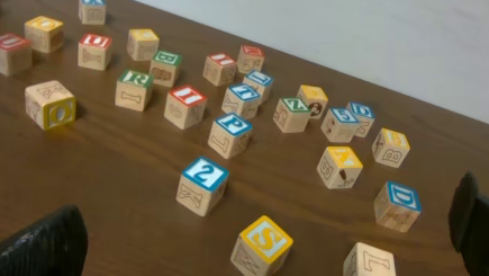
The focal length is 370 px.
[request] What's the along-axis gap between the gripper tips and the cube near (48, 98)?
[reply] That'd be 21.5 centimetres.
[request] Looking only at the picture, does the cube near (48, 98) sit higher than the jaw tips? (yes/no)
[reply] Yes.
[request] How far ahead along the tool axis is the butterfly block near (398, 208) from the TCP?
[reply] 18.9 centimetres more.
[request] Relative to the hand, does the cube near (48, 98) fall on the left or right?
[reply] The answer is left.
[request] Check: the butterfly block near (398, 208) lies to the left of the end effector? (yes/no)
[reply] no
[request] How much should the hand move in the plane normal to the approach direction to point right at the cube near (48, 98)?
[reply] It's 18.8 centimetres left and 6.0 centimetres down.
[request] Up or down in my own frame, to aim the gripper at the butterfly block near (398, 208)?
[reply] Move the gripper down.
